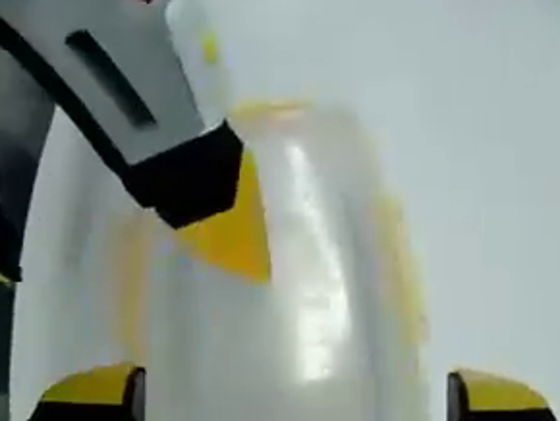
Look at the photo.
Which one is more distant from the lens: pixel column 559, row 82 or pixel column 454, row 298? pixel column 559, row 82
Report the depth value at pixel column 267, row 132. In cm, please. 27.5 centimetres
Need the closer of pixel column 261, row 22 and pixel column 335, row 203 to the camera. pixel column 335, row 203
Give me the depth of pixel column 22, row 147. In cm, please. 31.9 centimetres
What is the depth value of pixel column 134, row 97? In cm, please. 7.5 centimetres
